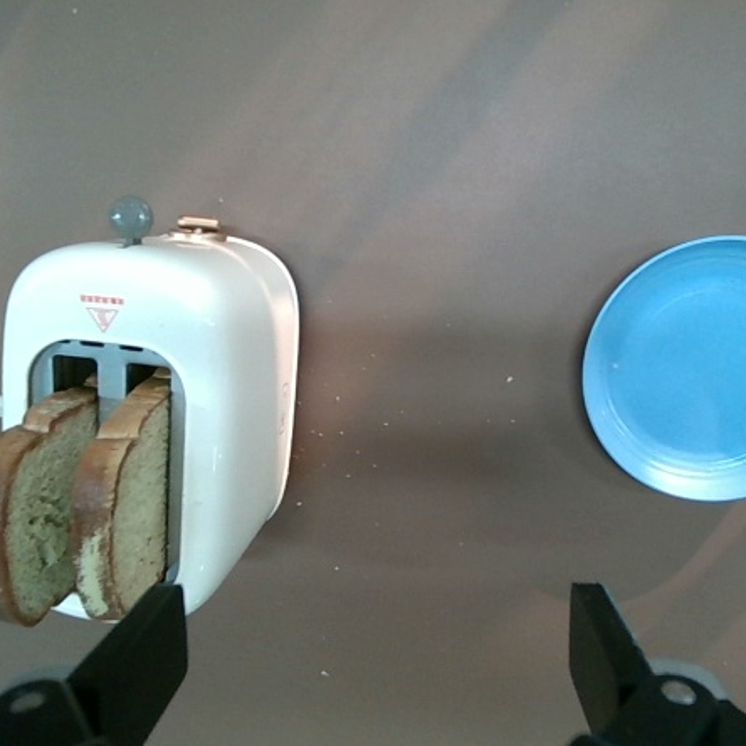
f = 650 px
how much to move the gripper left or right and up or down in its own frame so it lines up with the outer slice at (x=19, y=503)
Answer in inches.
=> 7 left; 1 down
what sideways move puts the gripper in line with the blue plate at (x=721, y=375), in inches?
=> 9 right
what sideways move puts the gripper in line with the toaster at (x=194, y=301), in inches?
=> 4 left
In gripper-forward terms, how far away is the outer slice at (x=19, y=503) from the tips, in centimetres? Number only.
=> 14
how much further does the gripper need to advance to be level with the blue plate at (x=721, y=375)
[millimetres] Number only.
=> 333
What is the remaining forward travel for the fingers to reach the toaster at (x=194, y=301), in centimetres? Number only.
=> 19
